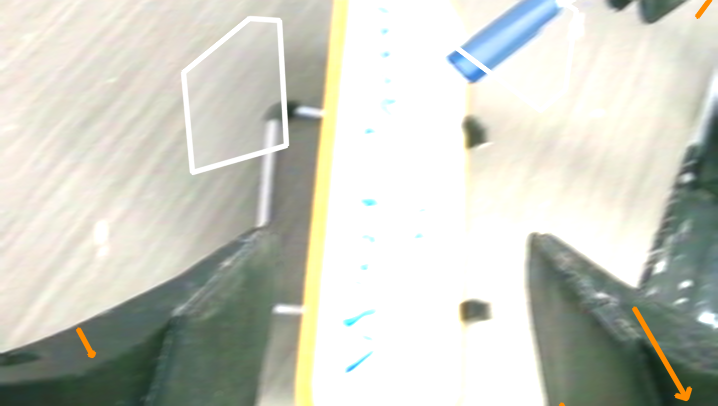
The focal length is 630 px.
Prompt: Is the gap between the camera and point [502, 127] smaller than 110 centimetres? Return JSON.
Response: {"value": true}

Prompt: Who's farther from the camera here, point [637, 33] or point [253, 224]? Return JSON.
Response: {"value": "point [637, 33]"}

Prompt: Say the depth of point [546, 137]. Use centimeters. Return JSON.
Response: {"value_cm": 53.2}

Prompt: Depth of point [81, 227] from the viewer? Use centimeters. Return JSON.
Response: {"value_cm": 42.3}

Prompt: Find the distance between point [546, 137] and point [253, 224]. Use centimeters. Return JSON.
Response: {"value_cm": 26.1}

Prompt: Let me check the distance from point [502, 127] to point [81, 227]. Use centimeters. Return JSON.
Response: {"value_cm": 32.8}

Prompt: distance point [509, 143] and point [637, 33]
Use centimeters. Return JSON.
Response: {"value_cm": 20.2}

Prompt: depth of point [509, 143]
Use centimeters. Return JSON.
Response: {"value_cm": 52.1}

